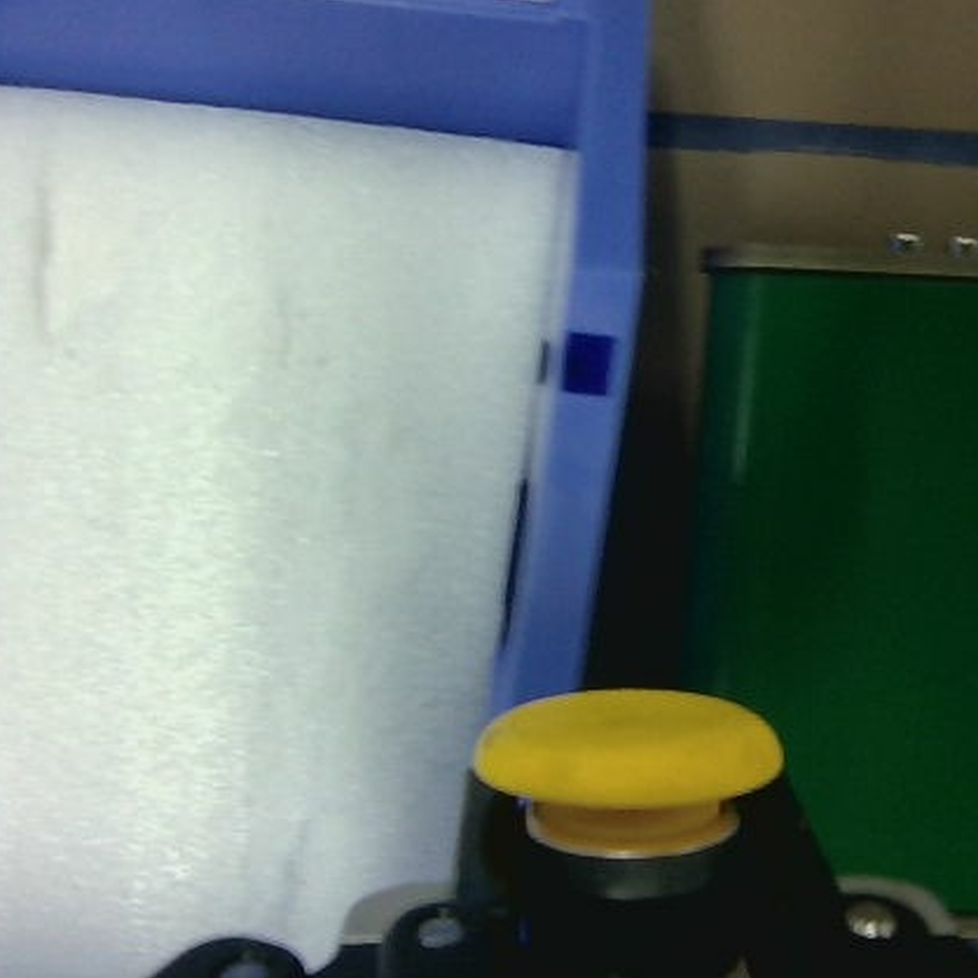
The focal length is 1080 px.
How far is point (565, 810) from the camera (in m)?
0.138
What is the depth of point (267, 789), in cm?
29.2
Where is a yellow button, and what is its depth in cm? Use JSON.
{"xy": [628, 749], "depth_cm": 13.9}
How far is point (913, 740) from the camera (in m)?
0.253
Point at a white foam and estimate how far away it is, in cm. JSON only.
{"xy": [216, 380], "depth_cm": 28.5}
